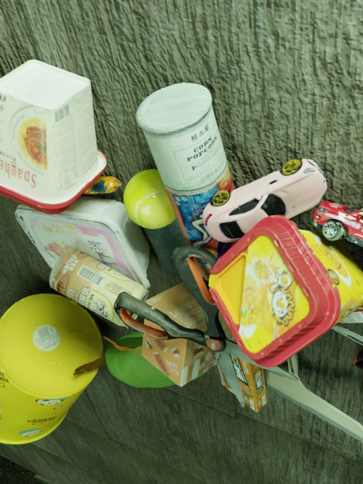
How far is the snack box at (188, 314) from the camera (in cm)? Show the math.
Opposite edges: (155, 294), (196, 379)
Actual size across the view ≈ 12.1 cm
Size in pixels = sqrt((196 - 155)^2 + (379 - 294)^2) = 94 px
Focal length ≈ 620 px
Depth = focal length * actual size / size in pixels = 620 * 12.1 / 94 = 79.8 cm
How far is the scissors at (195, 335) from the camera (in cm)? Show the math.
Opposite edges: (113, 304), (242, 392)
Actual size across the view ≈ 17.4 cm
Size in pixels = sqrt((242 - 113)^2 + (392 - 304)^2) = 156 px
Depth = focal length * actual size / size in pixels = 620 * 17.4 / 156 = 69.2 cm
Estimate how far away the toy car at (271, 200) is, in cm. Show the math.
Opposite edges: (204, 227), (323, 174)
Actual size across the view ≈ 12.3 cm
Size in pixels = sqrt((323 - 204)^2 + (227 - 174)^2) = 130 px
Depth = focal length * actual size / size in pixels = 620 * 12.3 / 130 = 58.7 cm
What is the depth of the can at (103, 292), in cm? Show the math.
Opposite edges: (64, 252), (145, 298)
Actual size across the view ≈ 11.7 cm
Size in pixels = sqrt((145 - 64)^2 + (298 - 252)^2) = 93 px
Depth = focal length * actual size / size in pixels = 620 * 11.7 / 93 = 78.0 cm
